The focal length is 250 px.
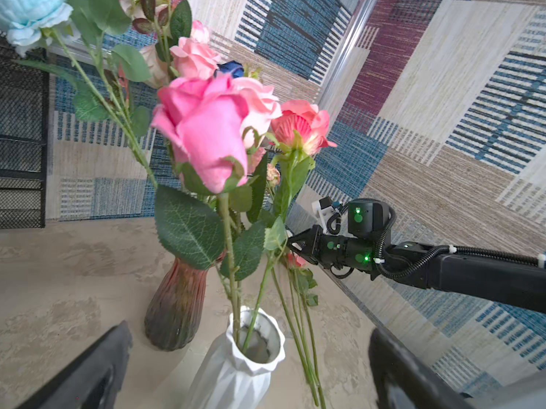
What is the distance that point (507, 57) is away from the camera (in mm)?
613

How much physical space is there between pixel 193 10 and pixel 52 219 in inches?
22.52

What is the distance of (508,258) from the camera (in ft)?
1.295

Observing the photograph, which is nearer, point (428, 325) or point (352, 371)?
point (352, 371)

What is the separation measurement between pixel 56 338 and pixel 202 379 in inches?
11.36

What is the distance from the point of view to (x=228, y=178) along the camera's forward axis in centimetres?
12.8

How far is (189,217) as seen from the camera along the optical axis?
16.8cm

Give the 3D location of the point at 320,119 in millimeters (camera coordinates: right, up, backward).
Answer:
(54, 94, -295)

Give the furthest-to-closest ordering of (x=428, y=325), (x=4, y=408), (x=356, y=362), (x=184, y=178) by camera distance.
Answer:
(x=428, y=325) > (x=356, y=362) > (x=4, y=408) > (x=184, y=178)

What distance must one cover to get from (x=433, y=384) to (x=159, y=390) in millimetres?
458

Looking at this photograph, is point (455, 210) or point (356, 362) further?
point (455, 210)

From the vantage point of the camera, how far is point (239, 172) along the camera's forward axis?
130mm

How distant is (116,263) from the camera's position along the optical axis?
21.32 inches

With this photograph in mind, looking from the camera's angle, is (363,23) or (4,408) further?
(363,23)

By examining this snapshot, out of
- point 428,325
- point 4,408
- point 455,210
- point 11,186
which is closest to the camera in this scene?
point 4,408

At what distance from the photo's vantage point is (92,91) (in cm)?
24.2

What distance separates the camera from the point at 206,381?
0.282 meters

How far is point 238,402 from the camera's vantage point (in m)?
0.266

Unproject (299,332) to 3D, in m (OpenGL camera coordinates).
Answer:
(0.061, -0.295, -0.624)

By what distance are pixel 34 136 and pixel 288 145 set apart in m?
0.509

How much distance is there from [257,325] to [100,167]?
552 mm

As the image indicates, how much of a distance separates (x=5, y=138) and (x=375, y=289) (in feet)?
3.306

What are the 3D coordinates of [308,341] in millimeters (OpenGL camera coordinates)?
(82, -311, -615)
